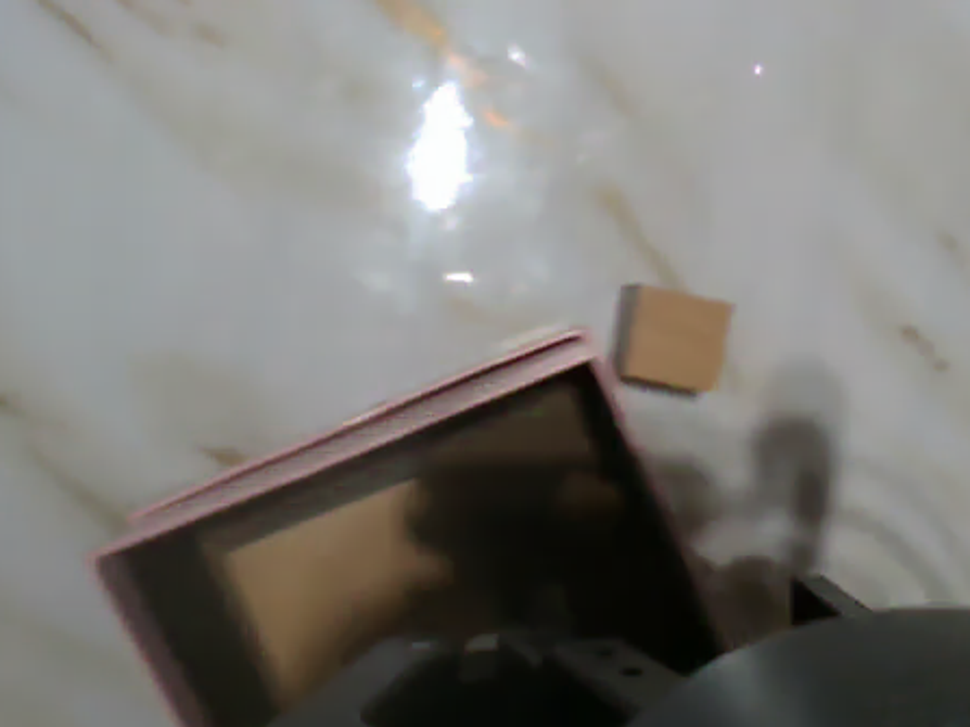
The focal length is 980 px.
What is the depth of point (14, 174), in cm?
31.0
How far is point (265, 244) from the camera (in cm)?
31.8
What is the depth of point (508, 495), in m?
0.271
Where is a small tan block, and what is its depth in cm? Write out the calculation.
Position in the image: (673, 328)
Opposite edges: (619, 330), (724, 349)
Span in the image = √((724 - 619)² + (349 - 330)²) = 107 px
True span ≈ 3.3 cm
Depth = focal length × true span / span in the image = 980 × 3.3 / 107 = 30.2 cm
